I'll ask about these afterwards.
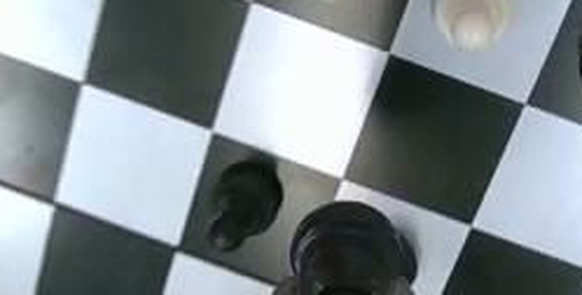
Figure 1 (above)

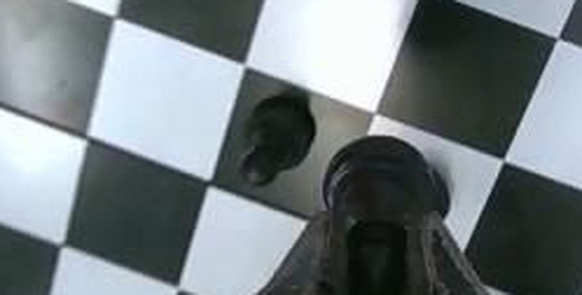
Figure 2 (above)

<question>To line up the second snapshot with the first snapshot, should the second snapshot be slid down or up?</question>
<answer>down</answer>
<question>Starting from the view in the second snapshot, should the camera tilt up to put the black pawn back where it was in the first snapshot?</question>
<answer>yes</answer>
